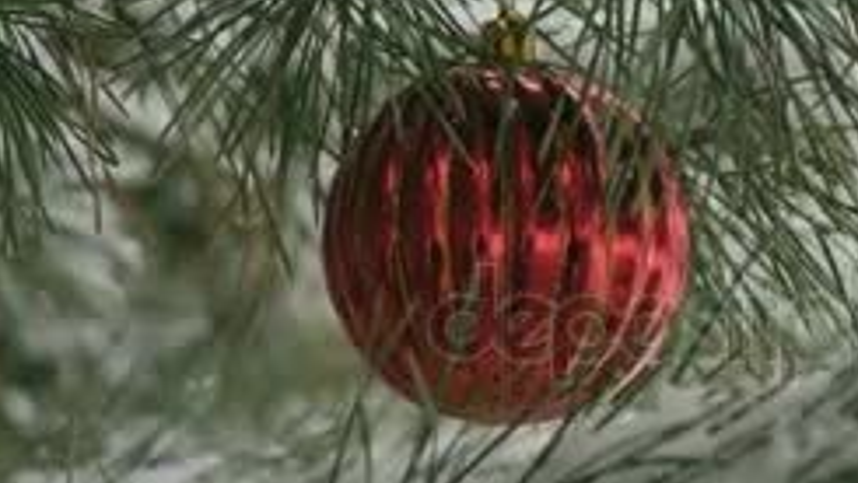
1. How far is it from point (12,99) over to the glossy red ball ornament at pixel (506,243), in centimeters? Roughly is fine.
12 cm
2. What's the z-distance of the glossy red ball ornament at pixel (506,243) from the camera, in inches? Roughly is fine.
26 in
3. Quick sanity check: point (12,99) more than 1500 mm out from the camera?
nope
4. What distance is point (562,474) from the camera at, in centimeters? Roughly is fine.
58 cm
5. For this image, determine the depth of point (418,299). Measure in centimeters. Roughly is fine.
67 cm
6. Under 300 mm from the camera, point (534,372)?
nope
